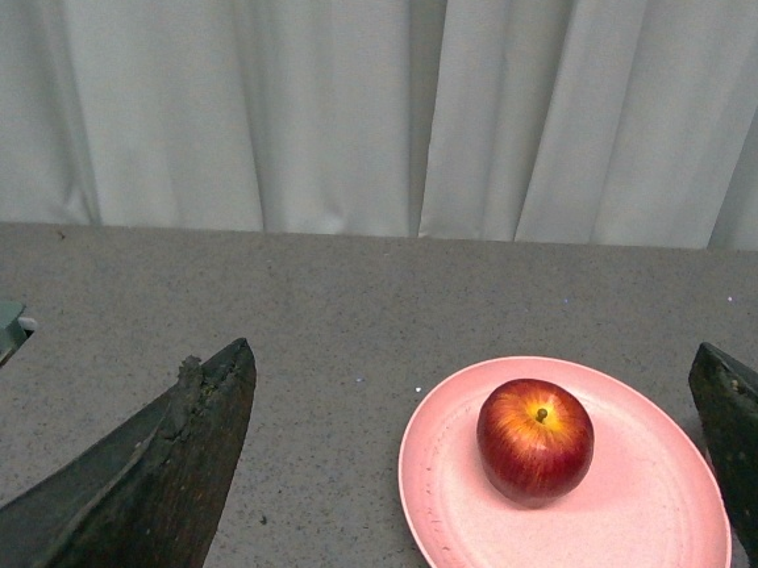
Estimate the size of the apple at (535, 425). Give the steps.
Actual size: about 8.4 cm
Opposite edges: (535, 379), (535, 506)
Size in pixels = 506 - 379 = 127 px
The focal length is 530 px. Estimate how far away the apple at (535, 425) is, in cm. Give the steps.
Depth = focal length * actual size / size in pixels = 530 * 8.4 / 127 = 35.1 cm
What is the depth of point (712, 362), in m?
0.093
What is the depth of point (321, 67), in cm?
57.1
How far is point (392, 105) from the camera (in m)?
0.587
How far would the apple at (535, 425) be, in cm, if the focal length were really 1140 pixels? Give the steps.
Depth = focal length * actual size / size in pixels = 1140 * 8.4 / 127 = 75.4 cm
